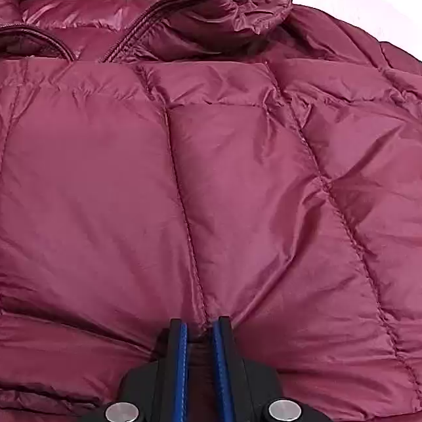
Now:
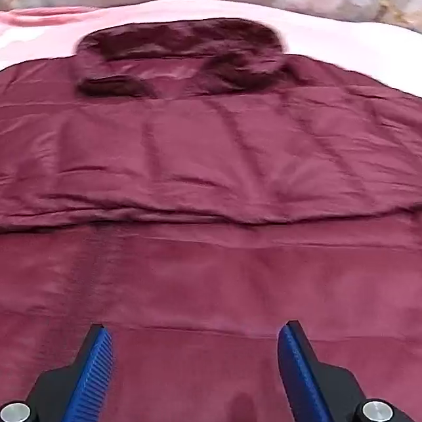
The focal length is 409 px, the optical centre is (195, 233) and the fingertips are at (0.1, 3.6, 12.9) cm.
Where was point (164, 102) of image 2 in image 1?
[68, 69]
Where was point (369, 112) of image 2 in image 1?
out of view
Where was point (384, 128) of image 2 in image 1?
out of view
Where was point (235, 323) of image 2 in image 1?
out of view
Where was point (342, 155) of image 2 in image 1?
[379, 247]
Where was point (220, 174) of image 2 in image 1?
[117, 286]
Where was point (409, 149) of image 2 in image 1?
out of view
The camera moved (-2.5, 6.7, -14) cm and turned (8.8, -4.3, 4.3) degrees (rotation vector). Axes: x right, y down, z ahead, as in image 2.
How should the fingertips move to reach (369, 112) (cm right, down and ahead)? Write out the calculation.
Same point in image 1: out of view, so can't triangulate
Estimated depth ≈ 29.4 cm
Right of the camera ≈ 13.8 cm
Down from the camera ≈ -9.6 cm
Offset = (right, down, depth) − fingertips = (13.8, -9.6, 29.4) − (0.1, 3.6, 12.9) = (13.7, -13.2, 16.5) cm
Between the fingers? no
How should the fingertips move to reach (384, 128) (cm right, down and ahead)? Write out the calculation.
Same point in image 1: out of view, so can't triangulate
Estimated depth ≈ 27.7 cm
Right of the camera ≈ 14.2 cm
Down from the camera ≈ -7.9 cm
Offset = (right, down, depth) − fingertips = (14.2, -7.9, 27.7) − (0.1, 3.6, 12.9) = (14.1, -11.5, 14.8) cm
Between the fingers? no
